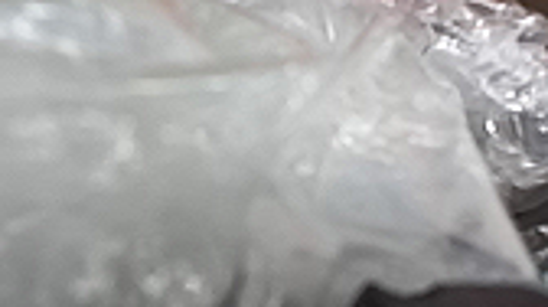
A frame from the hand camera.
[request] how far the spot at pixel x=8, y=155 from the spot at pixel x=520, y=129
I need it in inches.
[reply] 7.6
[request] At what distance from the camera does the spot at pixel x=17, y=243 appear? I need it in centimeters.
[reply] 8.4
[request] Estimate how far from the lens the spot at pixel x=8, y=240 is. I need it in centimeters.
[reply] 8.4
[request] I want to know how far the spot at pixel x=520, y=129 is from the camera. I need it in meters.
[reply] 0.127
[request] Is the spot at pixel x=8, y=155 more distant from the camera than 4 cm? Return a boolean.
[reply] True
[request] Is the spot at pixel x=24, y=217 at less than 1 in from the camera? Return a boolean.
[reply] False
